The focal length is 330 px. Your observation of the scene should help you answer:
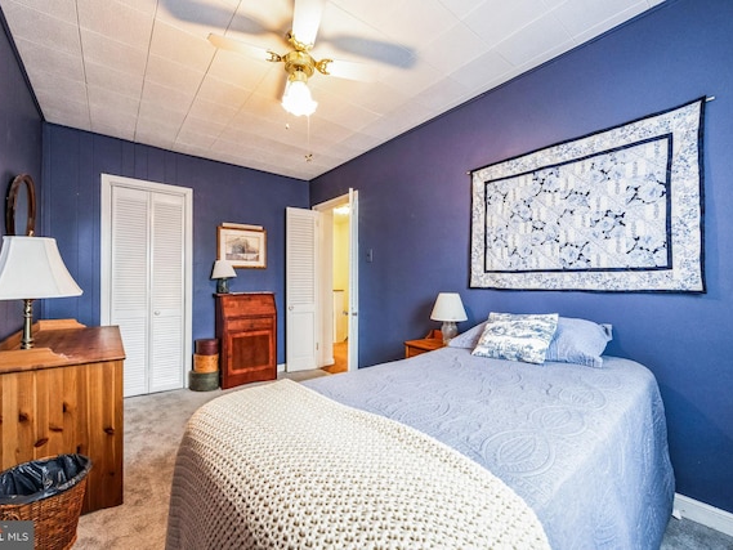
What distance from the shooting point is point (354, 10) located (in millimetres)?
1784

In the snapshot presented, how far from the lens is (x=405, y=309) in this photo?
3326 mm

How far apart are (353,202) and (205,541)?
10.6ft

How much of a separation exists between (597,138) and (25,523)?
3339 millimetres

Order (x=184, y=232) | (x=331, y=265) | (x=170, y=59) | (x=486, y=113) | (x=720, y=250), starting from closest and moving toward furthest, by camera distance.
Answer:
1. (x=720, y=250)
2. (x=170, y=59)
3. (x=486, y=113)
4. (x=184, y=232)
5. (x=331, y=265)

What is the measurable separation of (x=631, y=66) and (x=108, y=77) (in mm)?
3437

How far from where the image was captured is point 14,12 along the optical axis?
1746mm

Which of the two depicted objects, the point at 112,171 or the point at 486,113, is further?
the point at 112,171

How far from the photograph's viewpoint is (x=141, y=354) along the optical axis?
346cm

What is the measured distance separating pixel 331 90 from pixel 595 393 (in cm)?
253

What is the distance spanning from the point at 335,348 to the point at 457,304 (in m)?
3.72

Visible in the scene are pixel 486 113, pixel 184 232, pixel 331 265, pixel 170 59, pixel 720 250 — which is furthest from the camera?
pixel 331 265

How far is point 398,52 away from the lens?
83.6 inches

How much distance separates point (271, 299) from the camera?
406 cm

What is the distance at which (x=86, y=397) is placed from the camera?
1694 millimetres

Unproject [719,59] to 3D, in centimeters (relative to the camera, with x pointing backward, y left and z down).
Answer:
(-168, -174, -106)

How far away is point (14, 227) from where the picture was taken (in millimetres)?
2039

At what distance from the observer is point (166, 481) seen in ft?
6.51

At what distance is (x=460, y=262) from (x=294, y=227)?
246cm

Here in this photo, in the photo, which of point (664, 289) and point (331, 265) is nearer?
point (664, 289)

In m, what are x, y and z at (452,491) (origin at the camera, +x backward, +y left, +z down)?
(-0.71, -0.18, 0.46)

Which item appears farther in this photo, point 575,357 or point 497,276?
point 497,276

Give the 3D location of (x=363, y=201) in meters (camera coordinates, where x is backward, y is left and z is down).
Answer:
(-3.85, 0.04, -0.86)
